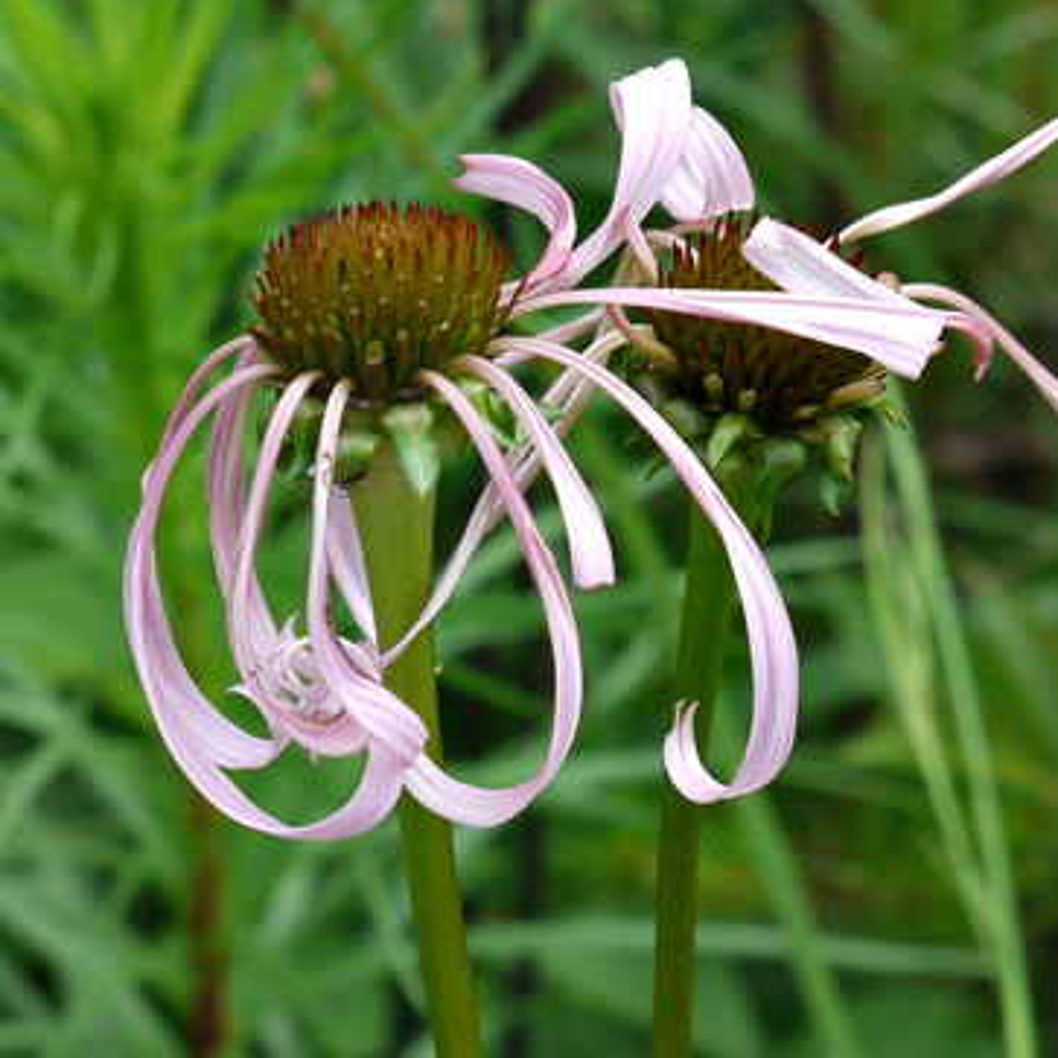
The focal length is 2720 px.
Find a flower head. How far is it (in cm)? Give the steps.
Position in the image: (412, 389)
Edge pixels: (196, 785), (698, 109)
Span in the image = √((698 - 196)² + (785 - 109)²) = 842 px
Physical span ≈ 9.1 cm
Depth = focal length · physical span / span in the image = 2720 · 9.1 / 842 = 29.4 cm
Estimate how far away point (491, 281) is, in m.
0.311
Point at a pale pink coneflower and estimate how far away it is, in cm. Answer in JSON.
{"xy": [910, 310], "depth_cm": 26.7}
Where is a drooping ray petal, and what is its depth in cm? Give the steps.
Position in the image: (753, 607)
Edge pixels: (584, 357), (770, 776)
Span in the image = √((770 - 584)² + (776 - 357)²) = 458 px
Physical span ≈ 4.4 cm
Depth = focal length · physical span / span in the image = 2720 · 4.4 / 458 = 26.1 cm
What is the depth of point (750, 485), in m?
0.302
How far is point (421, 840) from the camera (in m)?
0.285
